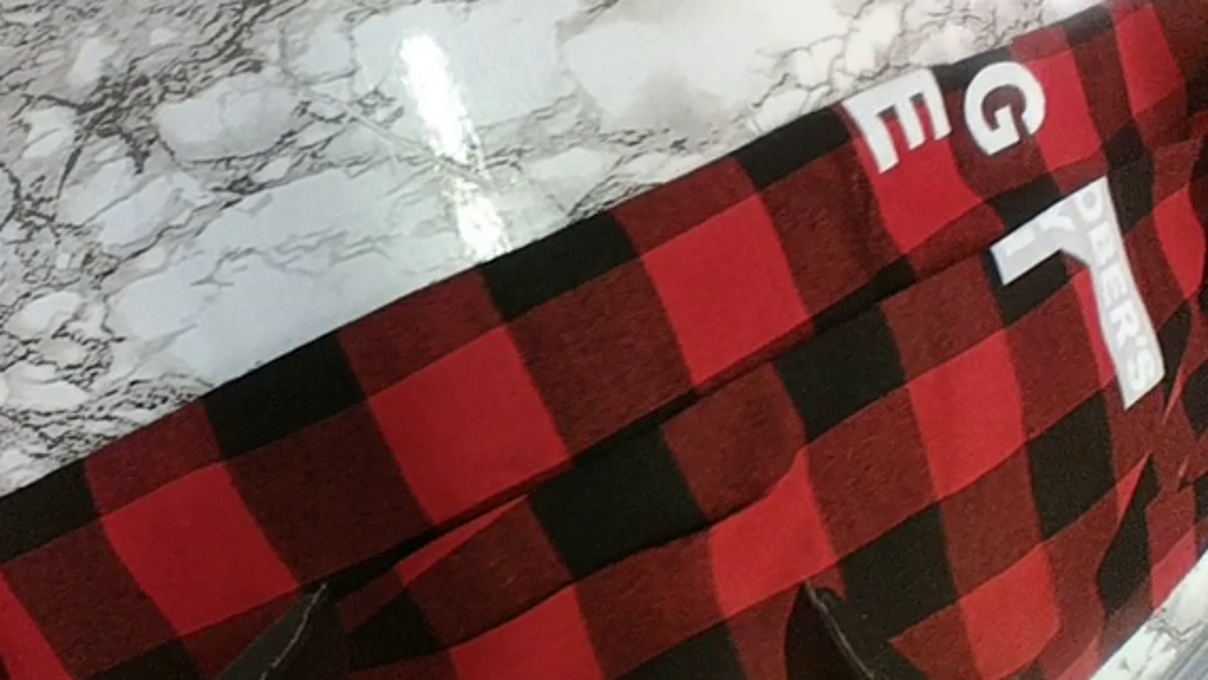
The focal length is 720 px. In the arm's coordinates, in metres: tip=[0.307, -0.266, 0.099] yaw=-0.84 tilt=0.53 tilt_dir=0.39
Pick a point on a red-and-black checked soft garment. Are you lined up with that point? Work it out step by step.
Red-and-black checked soft garment: at (893, 356)
Going straight down, the gripper lands at: (505, 497)
Error right in the picture ≈ 0.109 m
Error up in the picture ≈ 0.031 m
Picture right, in the arm's axes = (cos(yaw), sin(yaw)) = (cos(-0.84), sin(-0.84)) = (0.667, -0.745)
Picture up, in the arm's axes = (-sin(yaw), cos(yaw)) = (0.745, 0.667)
Move = error right × picture right + error up × picture up = 0.109 × (0.667, -0.745) + 0.031 × (0.745, 0.667) = (0.096, -0.061) m
New position = tip + move = (0.307, -0.266) + (0.096, -0.061) = (0.403, -0.327) m
Length of the move = √(0.096² + (-0.061)²) = 0.114 m
Lined up (within 0.02 m)? 0.114 ≥ 0.02, so no
